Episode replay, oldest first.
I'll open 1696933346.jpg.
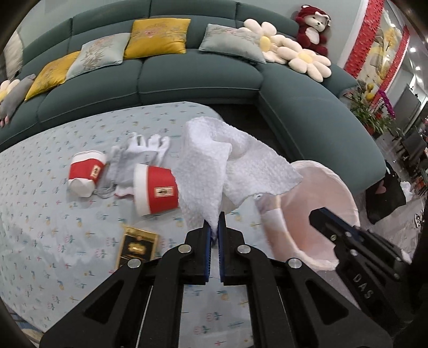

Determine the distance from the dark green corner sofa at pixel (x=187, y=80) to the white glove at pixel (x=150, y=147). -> 58.3 cm.
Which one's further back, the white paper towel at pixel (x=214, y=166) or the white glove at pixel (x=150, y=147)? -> The white glove.
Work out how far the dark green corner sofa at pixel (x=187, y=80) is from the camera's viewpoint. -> 72.7 cm.
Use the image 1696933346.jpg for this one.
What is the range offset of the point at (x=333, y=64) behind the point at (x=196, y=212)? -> 85.1 cm.
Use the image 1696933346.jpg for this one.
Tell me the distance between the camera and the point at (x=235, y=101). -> 95.3 cm.
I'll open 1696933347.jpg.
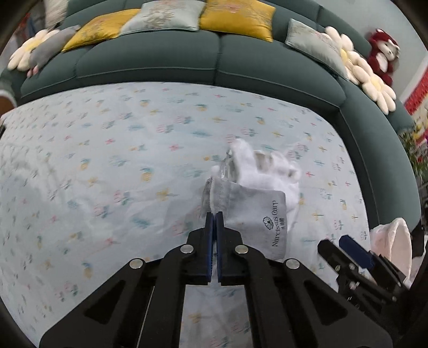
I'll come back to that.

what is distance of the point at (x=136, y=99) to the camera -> 23.9 cm.
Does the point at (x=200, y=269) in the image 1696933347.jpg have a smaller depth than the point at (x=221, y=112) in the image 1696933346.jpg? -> Yep.
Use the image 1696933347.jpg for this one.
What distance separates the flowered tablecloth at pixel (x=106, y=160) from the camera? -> 18.0 cm.
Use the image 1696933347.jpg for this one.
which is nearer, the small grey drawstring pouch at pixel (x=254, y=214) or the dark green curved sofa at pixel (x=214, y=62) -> The small grey drawstring pouch.
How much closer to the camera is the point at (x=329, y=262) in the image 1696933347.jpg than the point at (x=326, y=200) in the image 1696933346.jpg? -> 26.4 cm.
